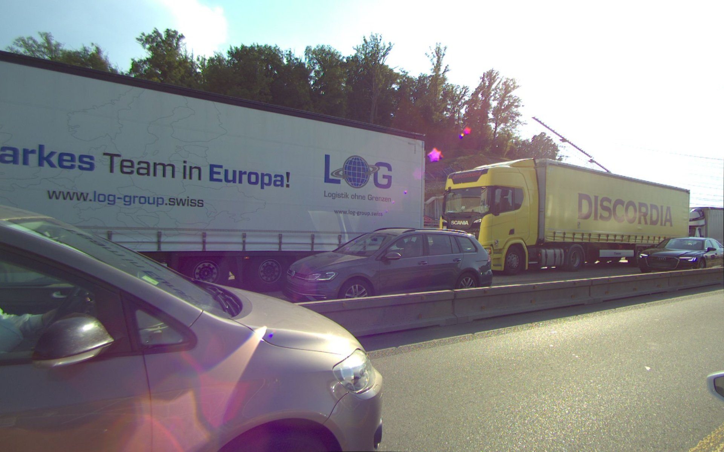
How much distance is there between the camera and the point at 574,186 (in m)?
14.6

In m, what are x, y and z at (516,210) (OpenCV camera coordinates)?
(5.21, -0.60, 12.76)

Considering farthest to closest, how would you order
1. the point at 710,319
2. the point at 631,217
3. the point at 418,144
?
the point at 631,217 > the point at 418,144 > the point at 710,319

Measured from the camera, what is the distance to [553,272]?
520 inches

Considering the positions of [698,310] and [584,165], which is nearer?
[698,310]

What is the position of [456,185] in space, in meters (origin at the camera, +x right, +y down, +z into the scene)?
(3.24, -1.45, 13.05)

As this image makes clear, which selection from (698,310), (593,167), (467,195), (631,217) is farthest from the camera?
(631,217)

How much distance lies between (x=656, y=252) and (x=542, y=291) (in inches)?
412

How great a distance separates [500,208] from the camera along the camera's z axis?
12.3 m

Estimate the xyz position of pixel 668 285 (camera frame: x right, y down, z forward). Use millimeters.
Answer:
(8335, 1497, 10187)

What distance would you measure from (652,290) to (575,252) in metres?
5.44

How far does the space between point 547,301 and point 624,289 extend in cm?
305

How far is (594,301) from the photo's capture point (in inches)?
310

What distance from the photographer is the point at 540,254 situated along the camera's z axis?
13.7 metres

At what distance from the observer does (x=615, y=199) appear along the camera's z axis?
16490mm

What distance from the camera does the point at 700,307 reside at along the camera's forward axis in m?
7.59

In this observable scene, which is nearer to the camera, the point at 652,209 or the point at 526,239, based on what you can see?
the point at 526,239

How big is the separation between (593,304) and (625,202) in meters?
12.2

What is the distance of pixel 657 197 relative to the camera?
18.9 metres

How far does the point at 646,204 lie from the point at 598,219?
4.62 metres

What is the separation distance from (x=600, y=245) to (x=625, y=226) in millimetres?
1275

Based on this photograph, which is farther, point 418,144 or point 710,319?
point 418,144

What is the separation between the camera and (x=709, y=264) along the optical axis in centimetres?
1197
